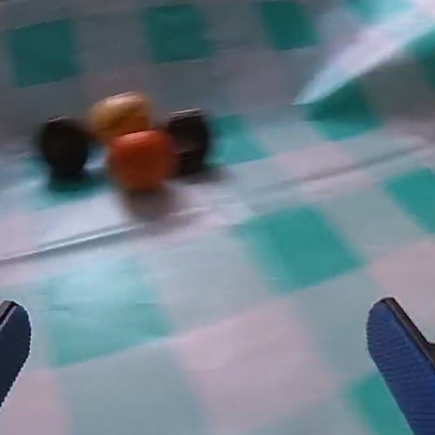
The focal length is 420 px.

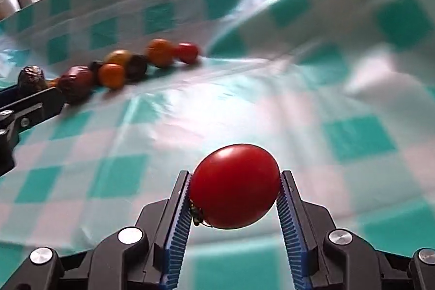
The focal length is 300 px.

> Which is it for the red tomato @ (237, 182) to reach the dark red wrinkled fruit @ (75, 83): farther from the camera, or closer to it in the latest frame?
farther
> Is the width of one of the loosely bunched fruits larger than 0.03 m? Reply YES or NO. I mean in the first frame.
YES
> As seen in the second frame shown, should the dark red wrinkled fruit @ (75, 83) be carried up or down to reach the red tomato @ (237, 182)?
down
